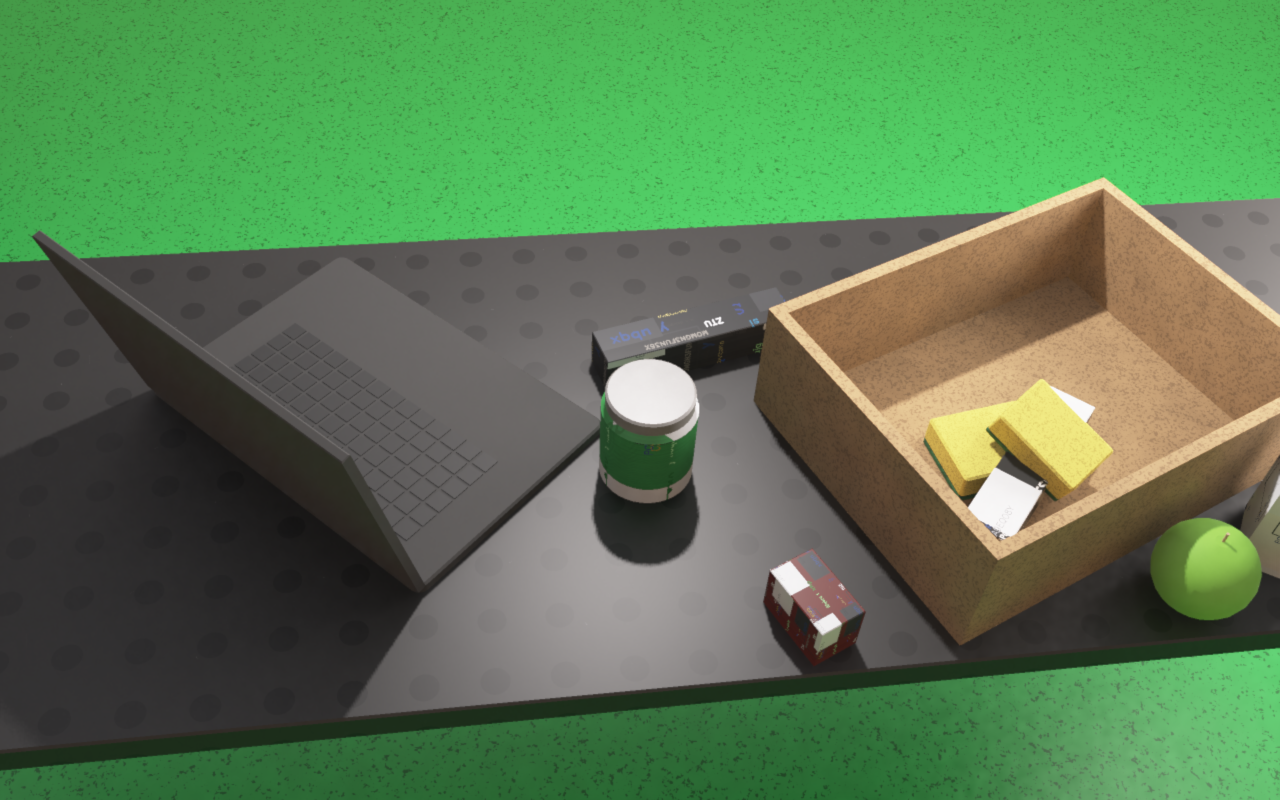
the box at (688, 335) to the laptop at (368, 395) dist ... 0.30 meters
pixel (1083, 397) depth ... 1.20 meters
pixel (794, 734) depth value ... 1.62 meters
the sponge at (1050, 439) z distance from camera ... 1.07 meters
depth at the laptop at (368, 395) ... 1.15 meters
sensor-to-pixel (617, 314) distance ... 1.25 meters
